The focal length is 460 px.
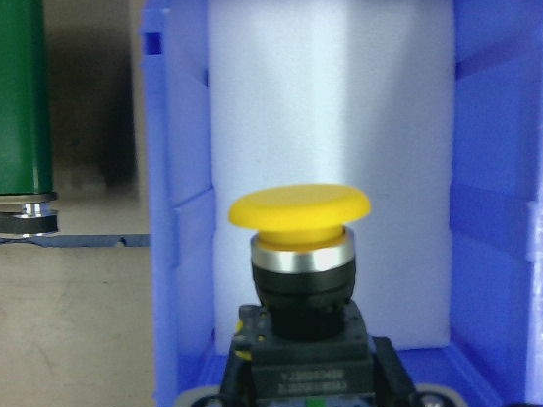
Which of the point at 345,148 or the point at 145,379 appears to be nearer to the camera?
the point at 345,148

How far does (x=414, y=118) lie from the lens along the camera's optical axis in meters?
0.321

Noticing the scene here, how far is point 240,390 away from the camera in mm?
126

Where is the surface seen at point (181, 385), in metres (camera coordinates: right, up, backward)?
(-0.048, -0.098, -0.246)

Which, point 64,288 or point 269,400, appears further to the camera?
point 64,288

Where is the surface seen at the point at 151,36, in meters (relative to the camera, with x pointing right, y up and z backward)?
(-0.056, 0.079, -0.216)

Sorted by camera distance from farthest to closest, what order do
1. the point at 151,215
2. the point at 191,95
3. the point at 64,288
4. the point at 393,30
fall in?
the point at 64,288 → the point at 393,30 → the point at 191,95 → the point at 151,215

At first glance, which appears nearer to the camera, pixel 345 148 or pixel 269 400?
pixel 269 400

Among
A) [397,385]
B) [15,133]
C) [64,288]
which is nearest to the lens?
[397,385]

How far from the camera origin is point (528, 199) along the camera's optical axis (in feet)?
0.762

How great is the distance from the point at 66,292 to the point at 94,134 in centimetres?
13.3

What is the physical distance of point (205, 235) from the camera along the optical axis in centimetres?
30.1

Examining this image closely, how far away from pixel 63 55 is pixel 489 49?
0.997ft

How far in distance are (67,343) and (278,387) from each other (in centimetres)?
31.9

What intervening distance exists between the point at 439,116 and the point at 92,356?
1.097 feet

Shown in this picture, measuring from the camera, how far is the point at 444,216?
1.073ft

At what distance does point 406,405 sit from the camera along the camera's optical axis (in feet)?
0.372

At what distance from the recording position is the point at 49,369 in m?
0.388

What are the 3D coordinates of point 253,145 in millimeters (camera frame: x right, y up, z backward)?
(-13, 41, -327)

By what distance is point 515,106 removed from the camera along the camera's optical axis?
24.1cm

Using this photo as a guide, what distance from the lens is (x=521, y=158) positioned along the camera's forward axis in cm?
23.8

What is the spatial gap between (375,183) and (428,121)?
5.7cm

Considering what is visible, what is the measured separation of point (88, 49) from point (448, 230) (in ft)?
0.997
